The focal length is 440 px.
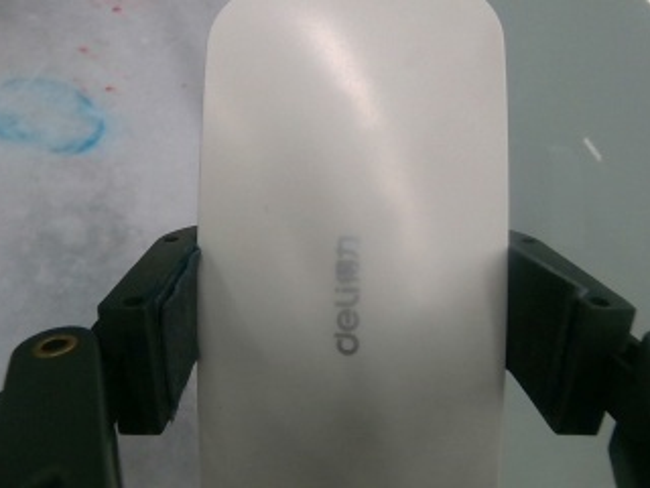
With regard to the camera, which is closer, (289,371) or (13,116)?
(289,371)

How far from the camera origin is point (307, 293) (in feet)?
0.28

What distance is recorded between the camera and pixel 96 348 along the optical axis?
0.06 meters

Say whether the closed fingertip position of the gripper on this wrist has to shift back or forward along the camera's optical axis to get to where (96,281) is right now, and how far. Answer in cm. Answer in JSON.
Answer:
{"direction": "forward", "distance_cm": 5.7}

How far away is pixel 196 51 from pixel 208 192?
22.0 cm

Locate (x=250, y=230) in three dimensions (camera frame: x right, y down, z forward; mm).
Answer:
(-14, -3, 86)

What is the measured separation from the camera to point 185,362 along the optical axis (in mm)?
80

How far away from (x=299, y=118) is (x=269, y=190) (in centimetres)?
1.5

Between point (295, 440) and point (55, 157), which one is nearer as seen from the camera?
point (295, 440)

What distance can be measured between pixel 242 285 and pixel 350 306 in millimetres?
21

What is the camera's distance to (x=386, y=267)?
0.279ft

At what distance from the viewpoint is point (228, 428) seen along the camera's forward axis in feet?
0.29

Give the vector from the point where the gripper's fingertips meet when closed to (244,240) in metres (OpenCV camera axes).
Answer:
(-0.020, -0.007, -0.027)

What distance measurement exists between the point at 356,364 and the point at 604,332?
4.2cm

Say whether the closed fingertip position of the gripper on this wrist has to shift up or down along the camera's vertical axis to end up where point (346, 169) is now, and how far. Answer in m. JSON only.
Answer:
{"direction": "up", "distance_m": 0.021}

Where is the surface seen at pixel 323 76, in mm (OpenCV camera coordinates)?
(0, -33, 86)

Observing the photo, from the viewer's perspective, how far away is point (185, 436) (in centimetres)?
14.8

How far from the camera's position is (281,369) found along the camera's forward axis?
8.6 centimetres

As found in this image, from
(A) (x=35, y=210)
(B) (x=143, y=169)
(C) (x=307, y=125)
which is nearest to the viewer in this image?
(C) (x=307, y=125)

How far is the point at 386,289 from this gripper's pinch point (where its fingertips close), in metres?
0.03

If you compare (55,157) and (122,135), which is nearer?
(55,157)

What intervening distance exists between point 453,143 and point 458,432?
0.06 m

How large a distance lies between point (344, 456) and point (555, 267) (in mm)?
53

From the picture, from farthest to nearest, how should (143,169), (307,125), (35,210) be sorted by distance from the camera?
(143,169), (35,210), (307,125)

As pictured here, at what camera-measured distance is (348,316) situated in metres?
0.09

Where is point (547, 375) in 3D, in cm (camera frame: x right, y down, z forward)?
(3.9, 2.3, 7.9)

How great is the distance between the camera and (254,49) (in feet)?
0.28
